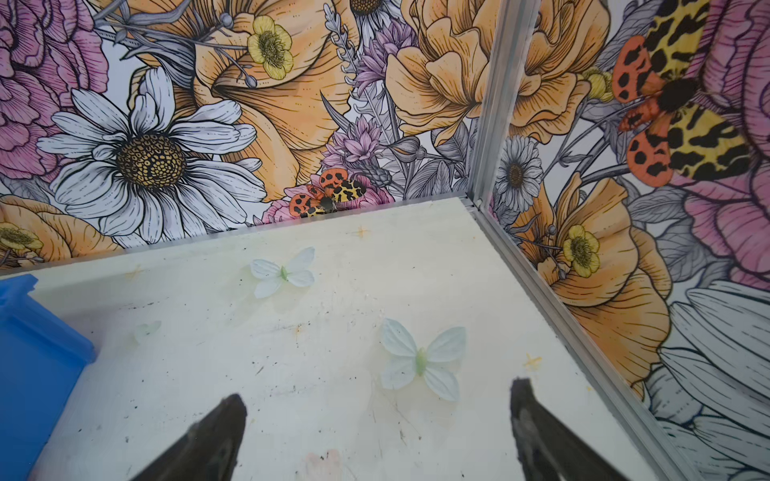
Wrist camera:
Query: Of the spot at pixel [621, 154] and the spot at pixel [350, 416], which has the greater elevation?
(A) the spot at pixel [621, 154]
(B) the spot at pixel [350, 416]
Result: A
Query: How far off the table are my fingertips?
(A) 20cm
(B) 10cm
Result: A
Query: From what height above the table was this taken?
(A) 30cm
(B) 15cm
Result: A
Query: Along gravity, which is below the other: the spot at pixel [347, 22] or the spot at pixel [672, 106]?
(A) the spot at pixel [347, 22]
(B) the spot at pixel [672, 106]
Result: B
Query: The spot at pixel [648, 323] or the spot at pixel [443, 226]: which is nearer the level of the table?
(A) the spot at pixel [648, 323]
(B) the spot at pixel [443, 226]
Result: B
